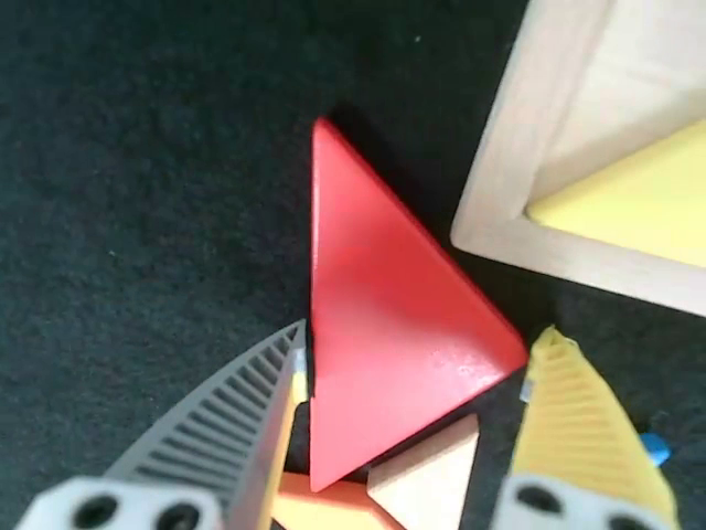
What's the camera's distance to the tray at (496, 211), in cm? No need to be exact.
10 cm

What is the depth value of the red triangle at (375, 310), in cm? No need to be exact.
11 cm

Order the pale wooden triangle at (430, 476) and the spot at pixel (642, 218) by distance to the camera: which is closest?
The spot at pixel (642, 218)

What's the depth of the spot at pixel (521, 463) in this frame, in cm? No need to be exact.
8 cm

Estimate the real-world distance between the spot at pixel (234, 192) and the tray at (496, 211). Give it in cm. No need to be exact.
5 cm

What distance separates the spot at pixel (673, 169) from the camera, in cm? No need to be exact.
9 cm

